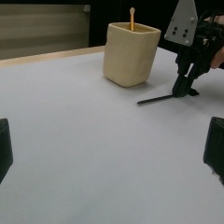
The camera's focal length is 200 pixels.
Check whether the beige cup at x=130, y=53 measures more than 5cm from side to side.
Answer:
yes
